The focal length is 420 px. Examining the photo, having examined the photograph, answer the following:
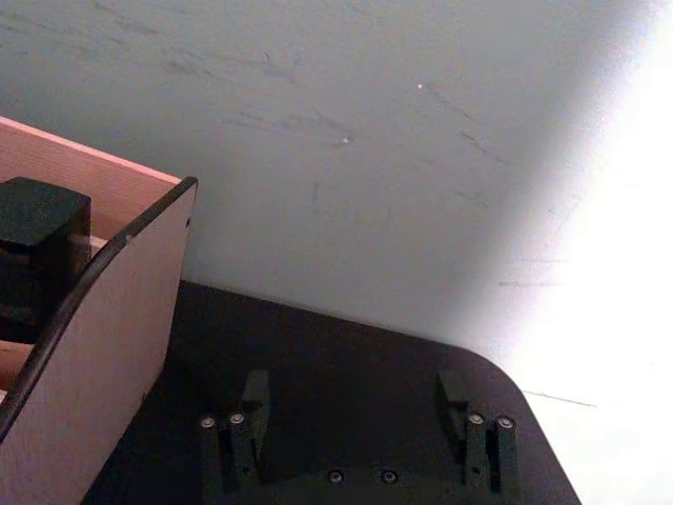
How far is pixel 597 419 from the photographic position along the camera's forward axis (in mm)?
484

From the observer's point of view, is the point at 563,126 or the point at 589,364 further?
the point at 589,364

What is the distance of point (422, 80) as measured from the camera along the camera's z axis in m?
0.281

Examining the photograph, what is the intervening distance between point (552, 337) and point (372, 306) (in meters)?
0.188

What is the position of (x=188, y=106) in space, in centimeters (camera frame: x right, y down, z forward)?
(-10.0, -10.1, 28.5)

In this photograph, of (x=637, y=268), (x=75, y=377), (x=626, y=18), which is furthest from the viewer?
(x=637, y=268)

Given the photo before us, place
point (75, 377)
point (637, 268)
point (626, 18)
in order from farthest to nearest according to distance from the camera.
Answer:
point (637, 268) > point (626, 18) > point (75, 377)

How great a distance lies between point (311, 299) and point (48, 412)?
0.258 metres

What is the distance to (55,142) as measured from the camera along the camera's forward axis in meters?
0.195

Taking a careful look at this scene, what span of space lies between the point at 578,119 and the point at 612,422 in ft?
1.267

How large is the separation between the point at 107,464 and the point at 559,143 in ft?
1.164

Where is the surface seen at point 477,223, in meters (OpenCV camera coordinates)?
(0.118, -0.024, 0.340)

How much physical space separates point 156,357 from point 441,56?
0.856ft

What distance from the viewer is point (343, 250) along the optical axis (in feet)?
1.148

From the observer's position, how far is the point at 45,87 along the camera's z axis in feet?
0.905

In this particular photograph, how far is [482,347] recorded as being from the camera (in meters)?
0.415

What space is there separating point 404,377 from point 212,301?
17.0 centimetres

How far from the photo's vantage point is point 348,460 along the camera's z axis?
26.5cm

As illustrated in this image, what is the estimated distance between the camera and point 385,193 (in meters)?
0.324

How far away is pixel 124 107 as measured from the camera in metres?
0.284

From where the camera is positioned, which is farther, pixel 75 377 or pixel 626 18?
pixel 626 18

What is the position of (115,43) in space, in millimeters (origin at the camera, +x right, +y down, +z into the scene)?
(-140, -134, 263)

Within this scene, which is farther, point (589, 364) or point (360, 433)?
point (589, 364)
